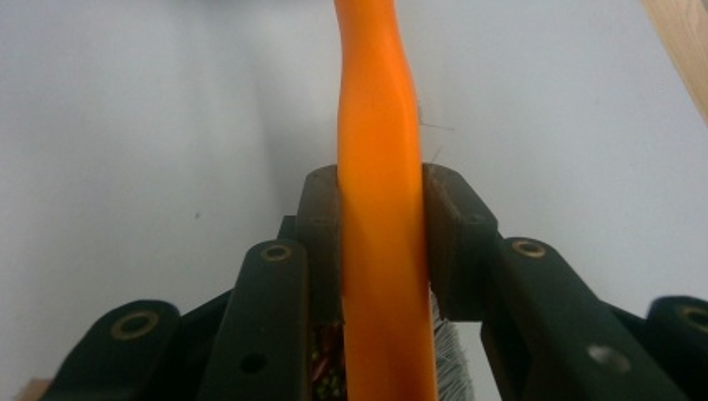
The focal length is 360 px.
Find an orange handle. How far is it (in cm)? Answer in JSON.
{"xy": [389, 350], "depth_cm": 8.6}
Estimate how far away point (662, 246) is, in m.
0.19
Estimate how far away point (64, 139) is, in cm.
13.5
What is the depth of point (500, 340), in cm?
7.0
